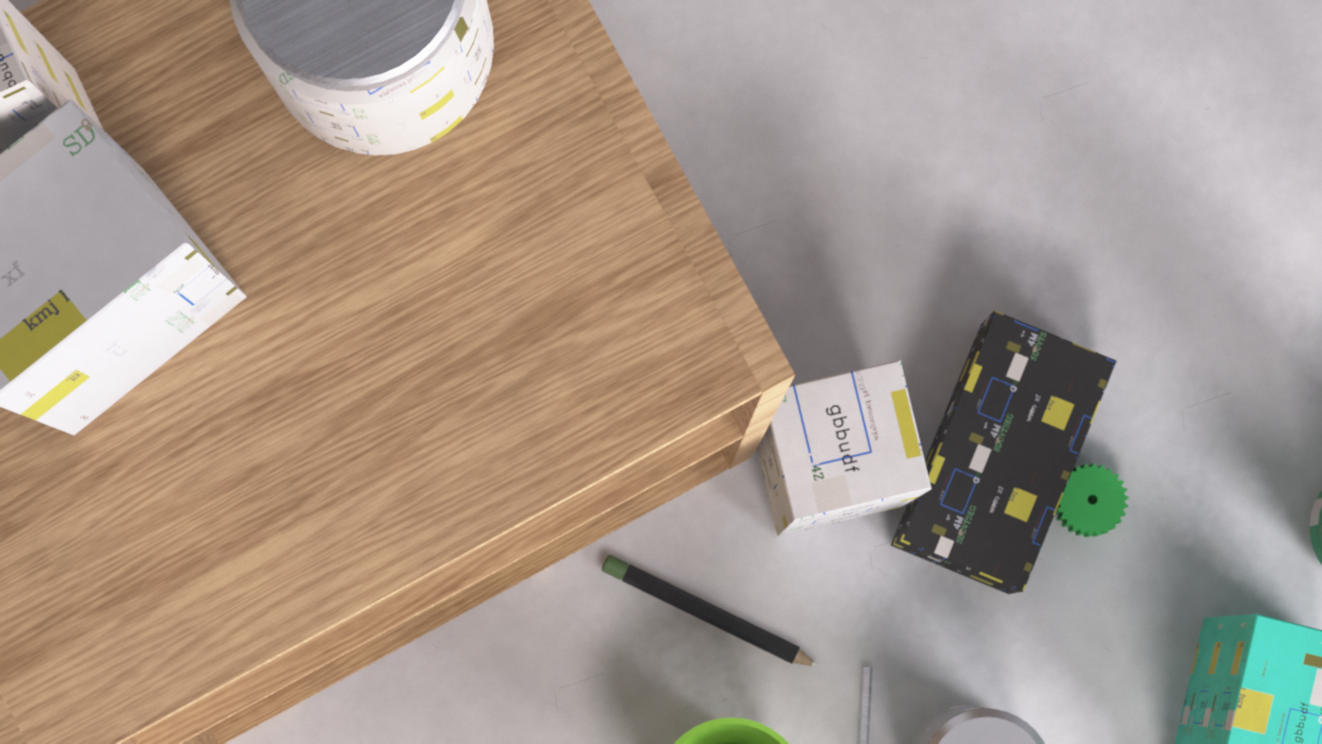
nearer the camera, the box at (1004, 452) or the point at (234, 269): the point at (234, 269)
the pencil at (705, 611) range from camera: 1.83 meters
measured depth of the gear at (1101, 497): 1.82 meters
z offset the point at (812, 667) from the point at (523, 189): 0.52 meters
depth of the point at (775, 498): 1.77 meters
d(the gear at (1101, 497), the box at (1004, 452)): 0.08 meters
the point at (913, 380) depth value: 1.85 meters
camera range to the point at (1191, 690): 1.82 meters
